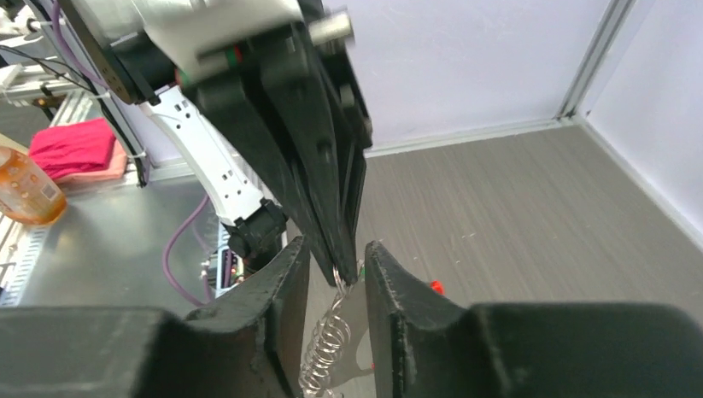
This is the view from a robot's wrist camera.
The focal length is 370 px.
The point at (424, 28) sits 71.5 cm from the camera.
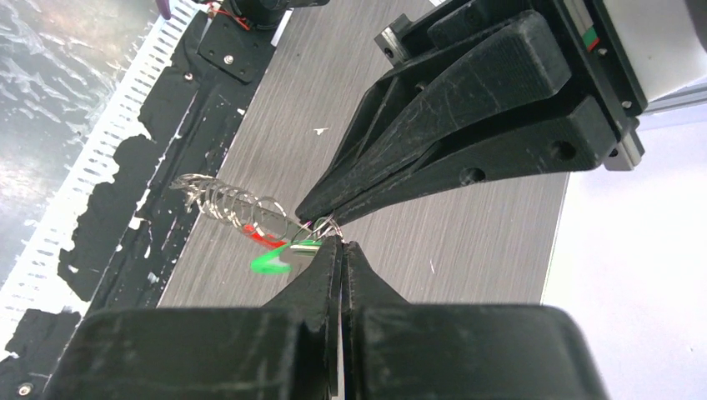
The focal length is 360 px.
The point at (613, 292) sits 69.6 cm from the camera.
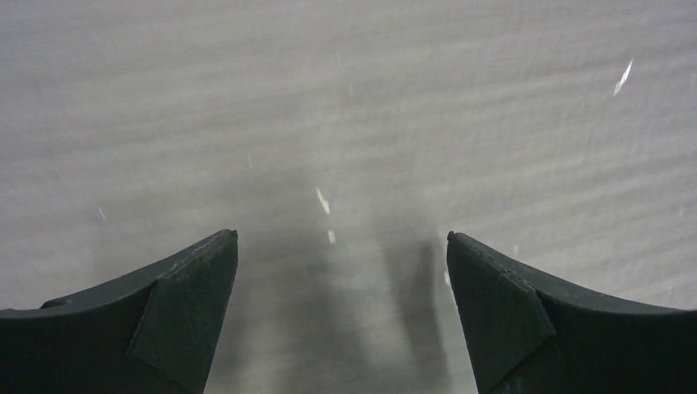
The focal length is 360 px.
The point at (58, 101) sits 17.9 cm from the camera.
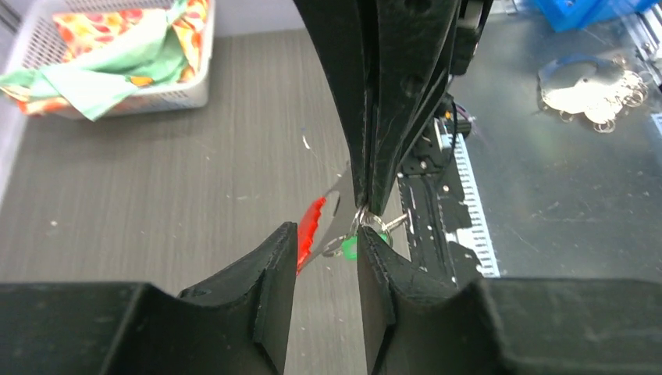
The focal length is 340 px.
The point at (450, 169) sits 57.4 cm from the camera.
